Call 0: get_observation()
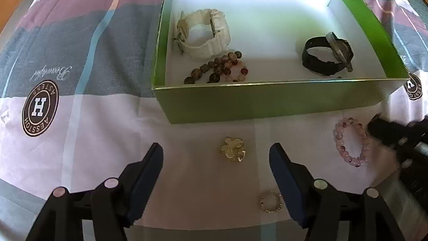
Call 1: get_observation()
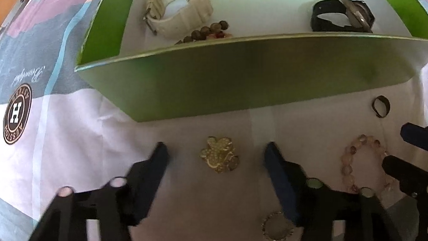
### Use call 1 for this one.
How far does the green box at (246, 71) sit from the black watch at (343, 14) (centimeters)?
17.5 centimetres

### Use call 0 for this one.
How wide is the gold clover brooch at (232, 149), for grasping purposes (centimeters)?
2.3 centimetres

